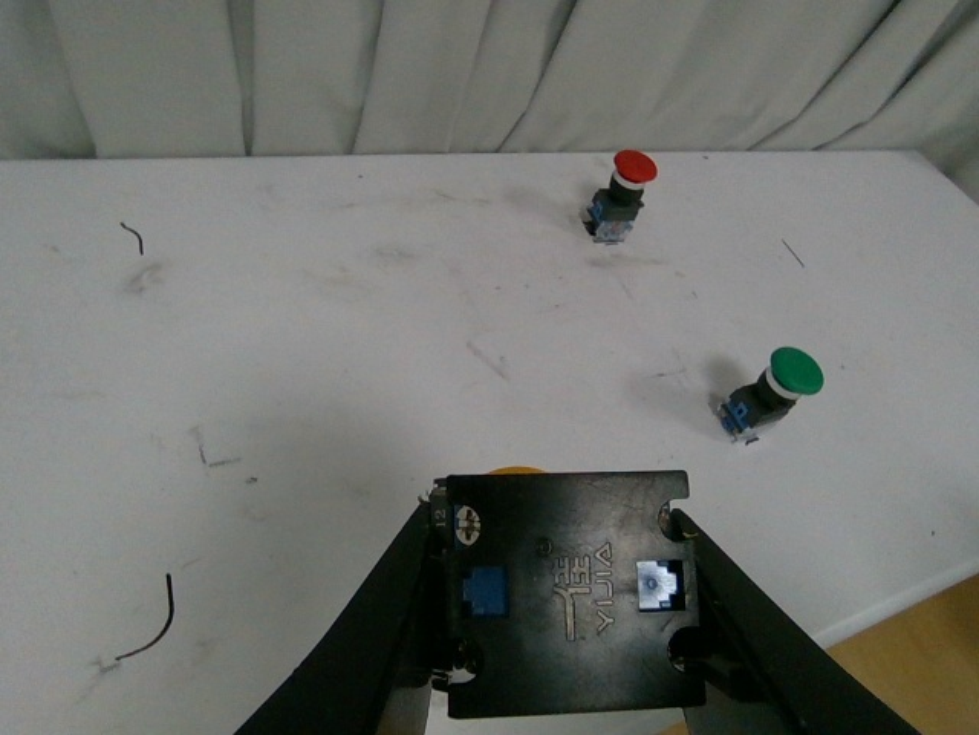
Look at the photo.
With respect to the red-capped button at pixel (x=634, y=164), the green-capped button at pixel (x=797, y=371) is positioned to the right in the frame.
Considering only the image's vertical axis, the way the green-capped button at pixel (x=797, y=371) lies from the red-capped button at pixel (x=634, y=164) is down.
